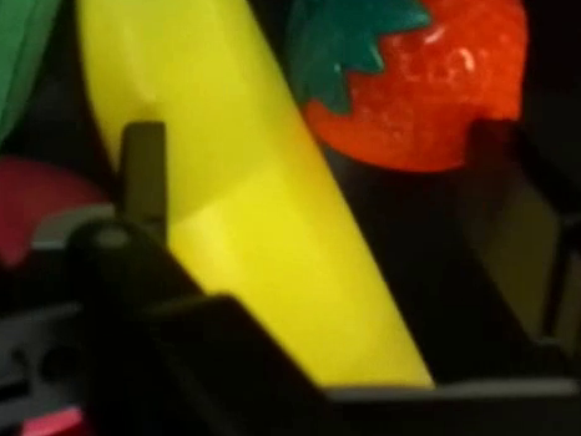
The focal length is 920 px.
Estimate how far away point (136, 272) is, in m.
0.111
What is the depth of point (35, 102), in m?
0.173
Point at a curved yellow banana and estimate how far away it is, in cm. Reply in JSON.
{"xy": [180, 66], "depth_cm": 15.0}
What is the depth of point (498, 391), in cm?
9.4
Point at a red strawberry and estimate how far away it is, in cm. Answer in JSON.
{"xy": [408, 25], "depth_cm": 15.3}
